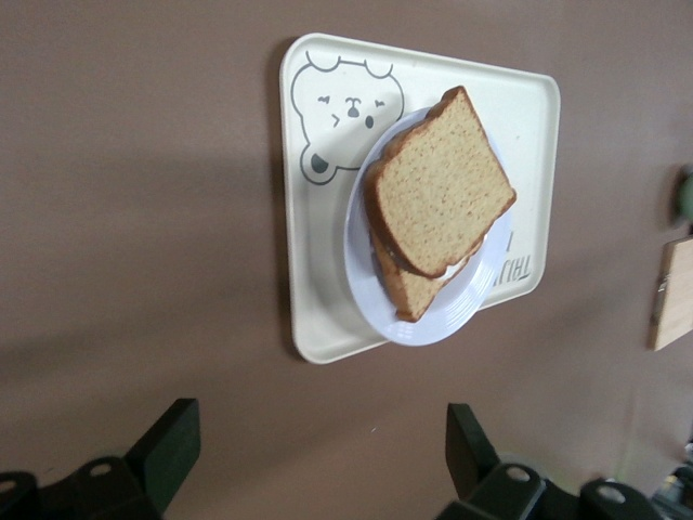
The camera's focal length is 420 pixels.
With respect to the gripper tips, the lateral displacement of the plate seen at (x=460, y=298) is 12.8 cm right.
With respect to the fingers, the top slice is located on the right.
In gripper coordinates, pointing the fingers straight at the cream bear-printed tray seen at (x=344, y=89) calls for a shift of 0.6 cm right and 19.0 cm up.
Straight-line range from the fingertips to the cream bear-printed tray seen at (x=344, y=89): 27.5 cm.
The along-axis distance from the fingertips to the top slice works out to 18.0 cm.
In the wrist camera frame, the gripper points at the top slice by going up.
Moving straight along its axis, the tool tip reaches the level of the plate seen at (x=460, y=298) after 28.5 cm.
